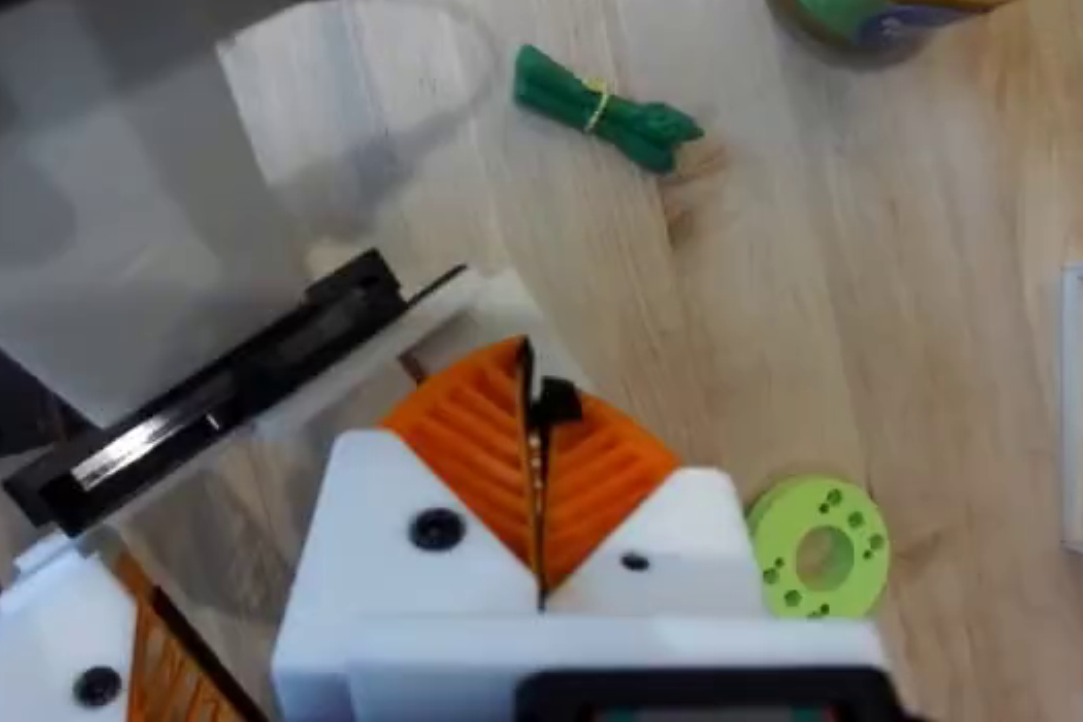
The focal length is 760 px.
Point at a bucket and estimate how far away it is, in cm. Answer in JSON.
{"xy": [861, 13], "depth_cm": 38.3}
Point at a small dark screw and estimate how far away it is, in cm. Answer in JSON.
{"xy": [436, 527], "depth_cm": 14.5}
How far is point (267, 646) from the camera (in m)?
0.370
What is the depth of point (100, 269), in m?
0.136
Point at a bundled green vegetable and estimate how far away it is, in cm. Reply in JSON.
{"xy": [646, 126], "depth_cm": 38.8}
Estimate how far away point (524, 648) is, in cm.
11.3
